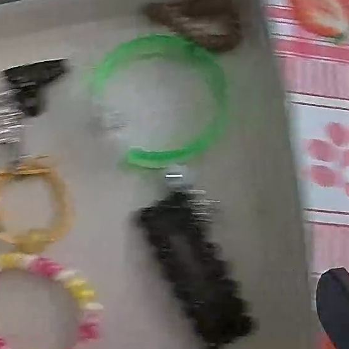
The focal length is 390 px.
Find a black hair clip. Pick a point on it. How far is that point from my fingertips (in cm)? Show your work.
Where the fingertips would meet: pixel (153, 258), depth ≈ 13.1 cm
Black hair clip: pixel (194, 270), depth ≈ 18.1 cm
Ahead = object depth − fingertip depth = 18.1 − 13.1 = 5.0 cm
Right of the fingertips ≈ 2.0 cm
Down from the fingertips ≈ 1.9 cm
Total distance = √(ahead² + right² + down²) = √(5.0² + 2.0² + 1.9²) = 5.7 cm
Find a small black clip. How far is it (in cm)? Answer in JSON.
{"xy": [30, 86], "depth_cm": 21.7}
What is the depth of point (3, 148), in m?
0.221
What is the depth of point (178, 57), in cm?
22.4
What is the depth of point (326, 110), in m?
0.211
